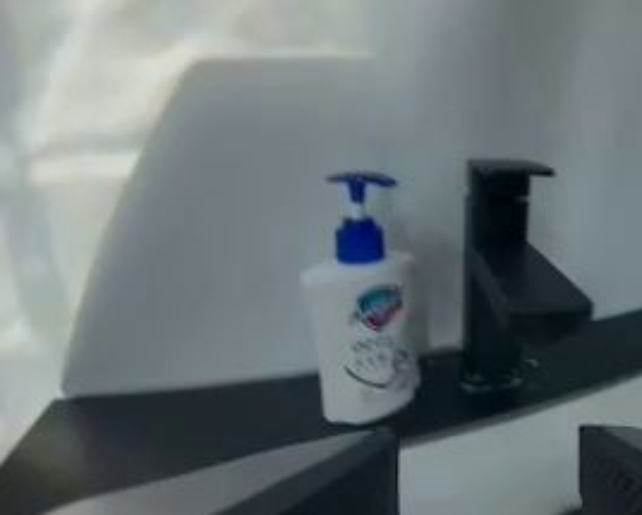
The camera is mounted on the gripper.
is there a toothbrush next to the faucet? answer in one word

no

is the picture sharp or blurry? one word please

blurry

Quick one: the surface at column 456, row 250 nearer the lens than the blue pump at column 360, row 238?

no

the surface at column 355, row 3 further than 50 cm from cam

no

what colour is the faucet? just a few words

black

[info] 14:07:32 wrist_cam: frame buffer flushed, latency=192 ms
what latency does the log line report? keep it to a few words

192 ms

